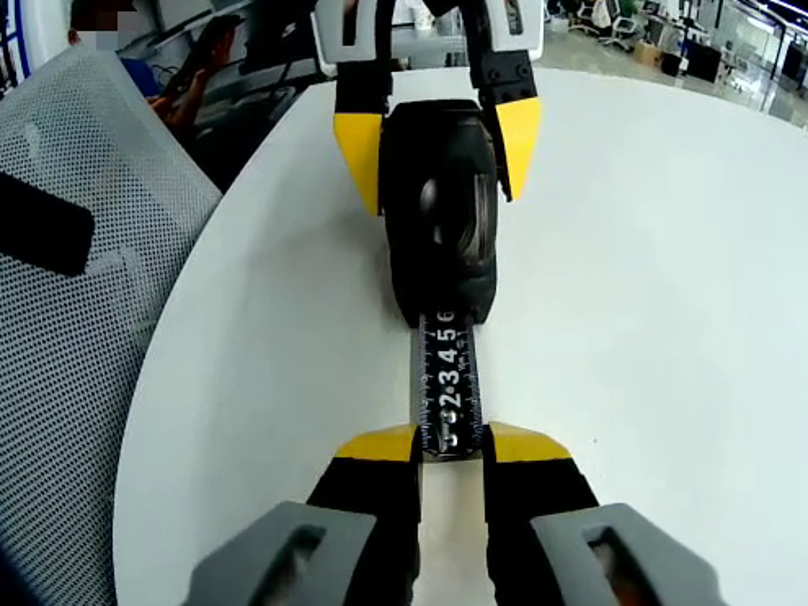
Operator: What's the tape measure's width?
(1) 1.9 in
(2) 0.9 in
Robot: 2
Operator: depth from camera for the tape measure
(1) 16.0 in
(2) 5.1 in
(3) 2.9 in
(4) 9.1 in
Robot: 2
